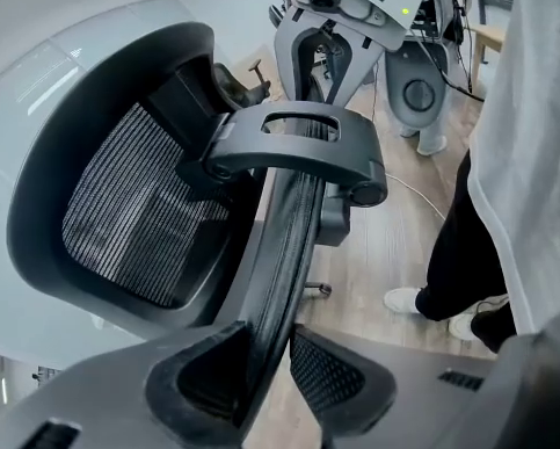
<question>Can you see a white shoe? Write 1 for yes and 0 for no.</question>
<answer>1</answer>
